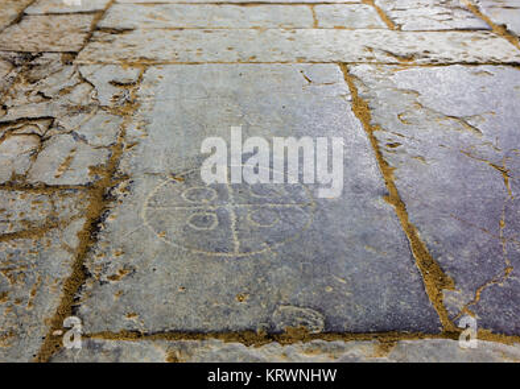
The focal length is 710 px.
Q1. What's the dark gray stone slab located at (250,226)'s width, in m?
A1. 0.77

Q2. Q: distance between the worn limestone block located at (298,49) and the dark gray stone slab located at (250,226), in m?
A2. 1.13

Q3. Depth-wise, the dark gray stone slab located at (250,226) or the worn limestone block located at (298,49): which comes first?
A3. dark gray stone slab

